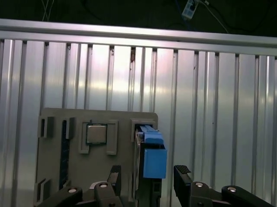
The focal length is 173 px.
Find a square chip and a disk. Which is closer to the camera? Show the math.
Square chip: pixel (96, 134), depth: about 29.5 cm
Disk: pixel (151, 159), depth: about 15.5 cm
Comparison: 15.5 < 29.5
Closer: disk
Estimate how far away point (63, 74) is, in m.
0.31
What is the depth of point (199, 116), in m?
0.32
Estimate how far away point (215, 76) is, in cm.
32.7
